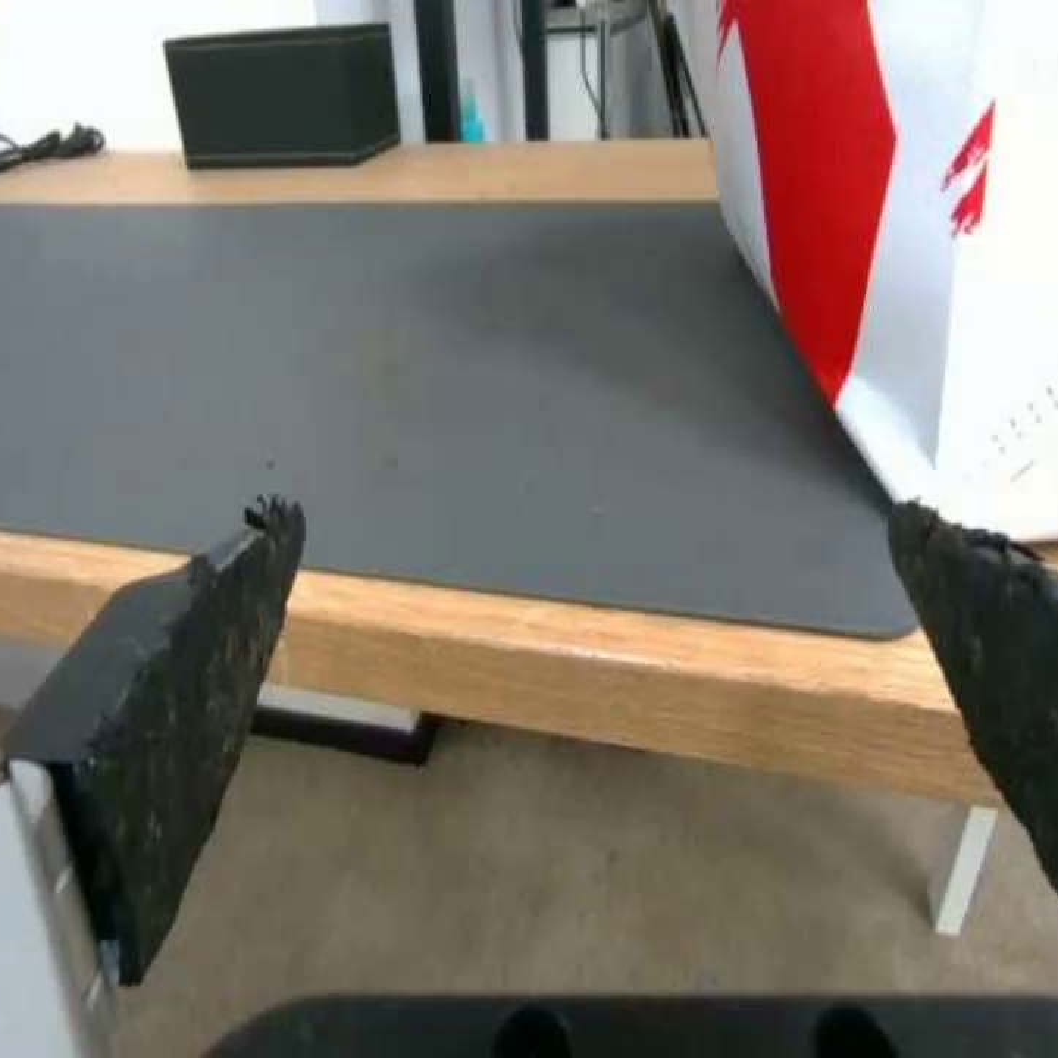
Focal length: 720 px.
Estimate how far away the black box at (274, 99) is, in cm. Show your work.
Actual size ~ 23.0 cm
Endpoints: (176, 107), (395, 91)
Size in pixels = sqrt((395 - 176)**2 + (107 - 91)**2) = 220 px
Depth = focal length * actual size / size in pixels = 720 * 23.0 / 220 = 75.3 cm
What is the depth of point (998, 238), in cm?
19.8
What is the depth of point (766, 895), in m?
1.09
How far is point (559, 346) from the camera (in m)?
0.36
